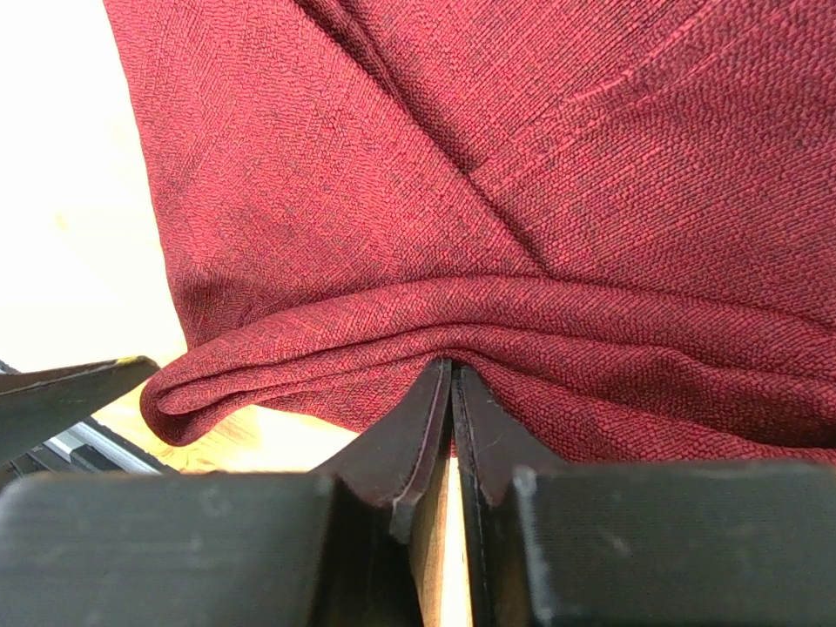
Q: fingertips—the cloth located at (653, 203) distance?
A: approx. 66 millimeters
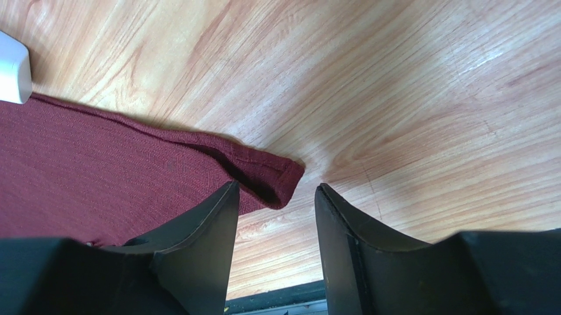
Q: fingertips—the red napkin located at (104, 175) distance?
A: approx. 159 millimeters
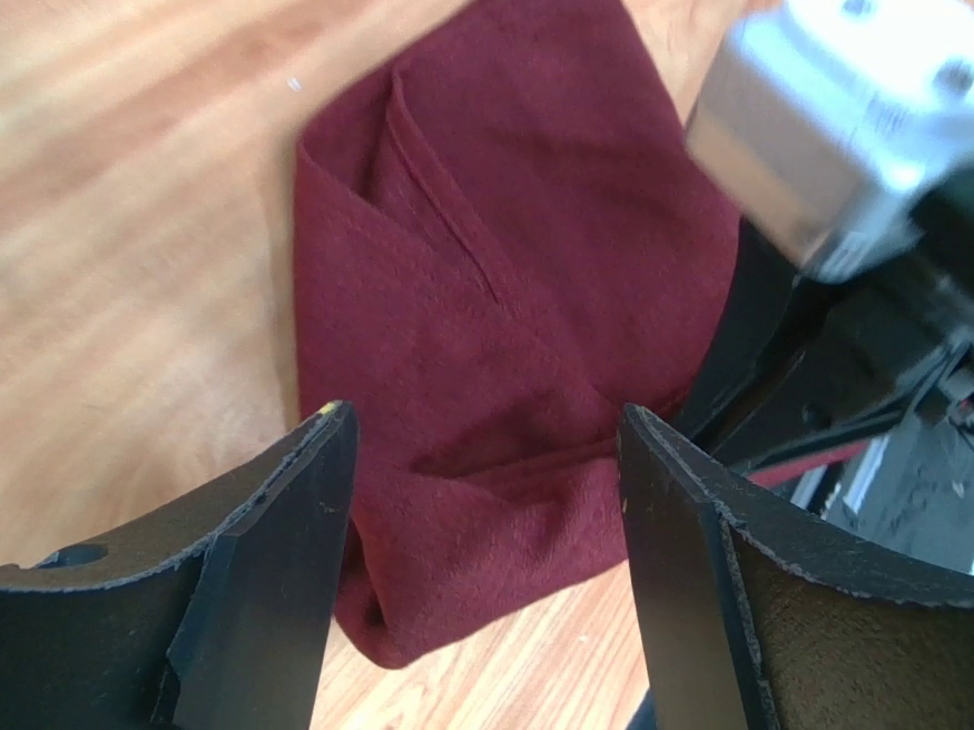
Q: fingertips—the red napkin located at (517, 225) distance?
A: approx. 138 millimeters
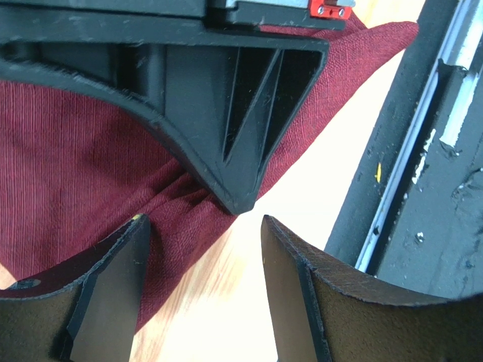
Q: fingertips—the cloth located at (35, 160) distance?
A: approx. 87 millimeters
